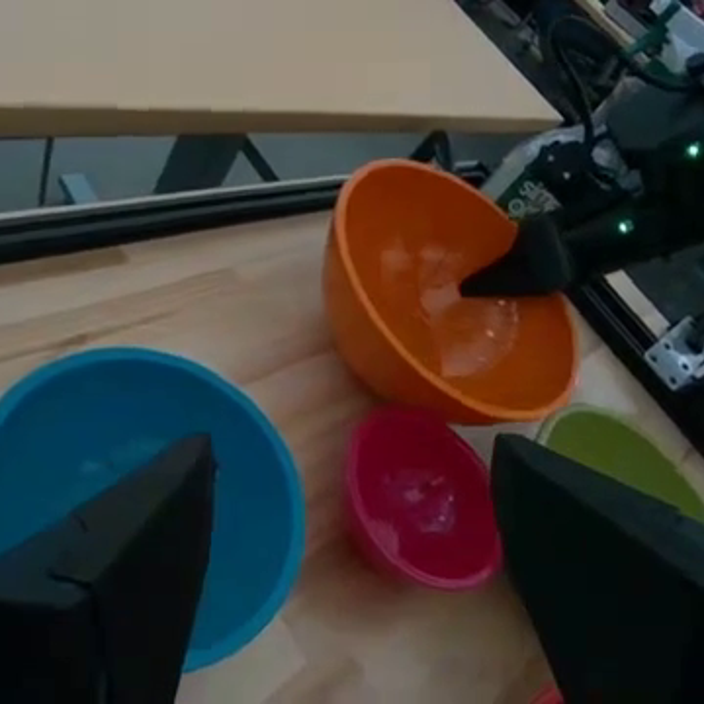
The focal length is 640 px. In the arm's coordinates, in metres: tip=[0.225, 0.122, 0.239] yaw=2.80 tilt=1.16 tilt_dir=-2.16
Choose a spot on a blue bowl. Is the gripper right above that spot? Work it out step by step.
Blue bowl: at (71, 440)
Where the gripper would land: below the picture
Gap right in the picture ≈ -0.032 m
Gap up in the picture ≈ 0.123 m
Picture right, in the arm's axes = (cos(yaw), sin(yaw)) = (cos(2.80), sin(2.80)) = (-0.942, 0.335)
Picture up, in the arm's axes = (-sin(yaw), cos(yaw)) = (-0.335, -0.942)
Move = gap right × picture right + gap up × picture up = -0.032 × (-0.942, 0.335) + 0.123 × (-0.335, -0.942) = (-0.011, -0.127) m
Goal = tip + move = (0.225, 0.122) + (-0.011, -0.127) = (0.214, -0.005) m
Distance to move = √((-0.011)² + (-0.127)²) = 0.127 m
Lined up (within 0.02 m)? 0.127 ≥ 0.02, so no
